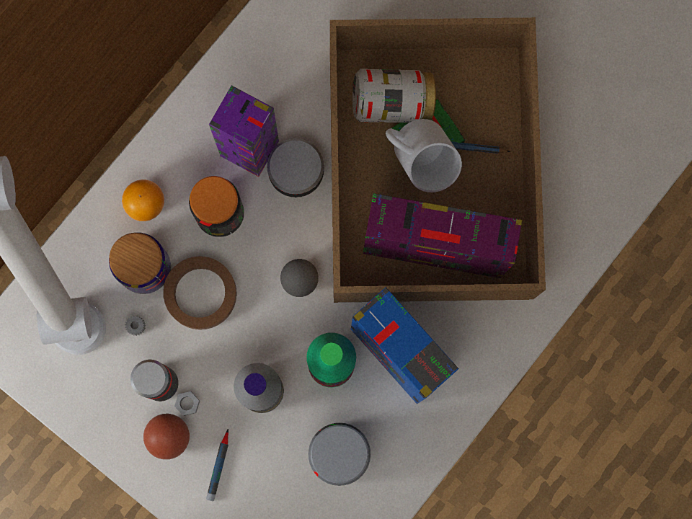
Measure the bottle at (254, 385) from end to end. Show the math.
Actual size ≈ 7.1 cm
Edges: (236, 376), (282, 399)
Size in pixels = √((282 - 236)² + (399 - 376)²) = 51 px
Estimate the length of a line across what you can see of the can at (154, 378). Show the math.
Actual size ≈ 5.1 cm
Edges: (146, 397), (162, 364)
Size in pixels = √((162 - 146)² + (397 - 364)²) = 37 px
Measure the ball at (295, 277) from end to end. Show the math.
Actual size ≈ 5.5 cm
Edges: (280, 277), (318, 277)
Size in pixels = 318 - 280 = 38 px
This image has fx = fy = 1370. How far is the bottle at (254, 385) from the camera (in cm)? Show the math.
Depth = focal length × actual size / size in pixels = 1370 × 7.1 / 51 = 190.7 cm
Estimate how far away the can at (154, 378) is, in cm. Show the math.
Depth = focal length × actual size / size in pixels = 1370 × 5.1 / 37 = 188.8 cm
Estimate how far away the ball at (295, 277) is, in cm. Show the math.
Depth = focal length × actual size / size in pixels = 1370 × 5.5 / 38 = 198.3 cm
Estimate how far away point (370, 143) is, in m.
2.081
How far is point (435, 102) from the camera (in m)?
2.060
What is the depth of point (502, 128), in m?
2.087
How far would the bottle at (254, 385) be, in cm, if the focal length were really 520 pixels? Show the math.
Depth = focal length × actual size / size in pixels = 520 × 7.1 / 51 = 72.4 cm
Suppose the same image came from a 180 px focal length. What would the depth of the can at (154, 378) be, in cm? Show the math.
Depth = focal length × actual size / size in pixels = 180 × 5.1 / 37 = 24.8 cm
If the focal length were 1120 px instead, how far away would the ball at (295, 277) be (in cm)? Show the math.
Depth = focal length × actual size / size in pixels = 1120 × 5.5 / 38 = 162.1 cm
